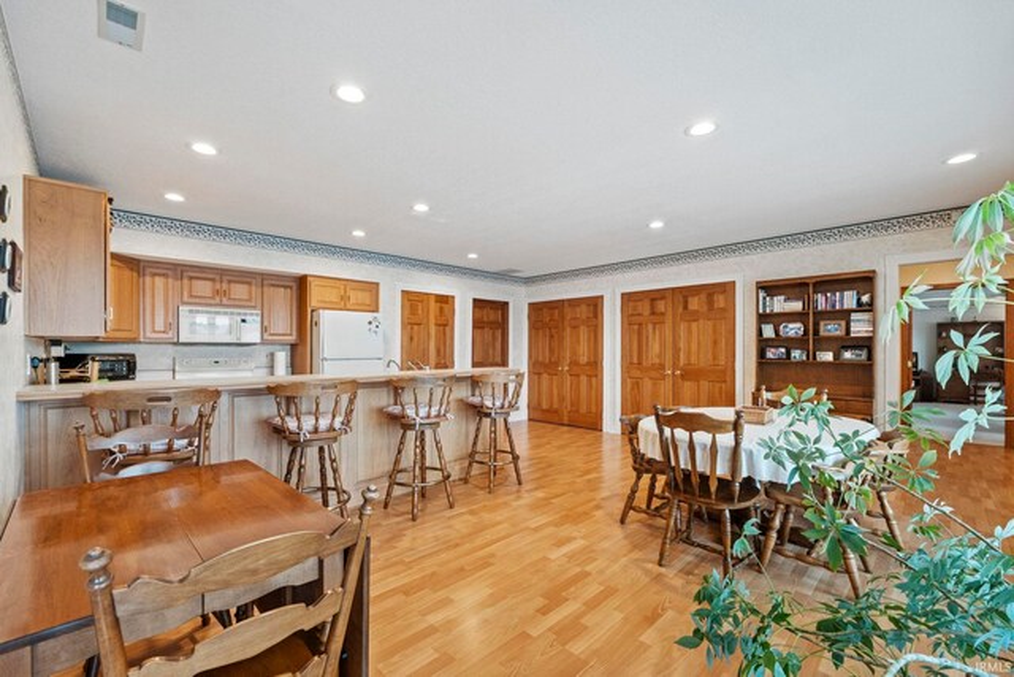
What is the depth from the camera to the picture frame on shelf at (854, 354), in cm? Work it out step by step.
Edge pixels: (839, 353), (869, 353)
Actual size parallel to the image plane: about 30.5 cm
Size in the image = 869 - 839 = 30 px
Focal length: about 450 px
Distance from the camera = focal length * actual size / size in the image = 450 * 30.5 / 30 = 457.5 cm
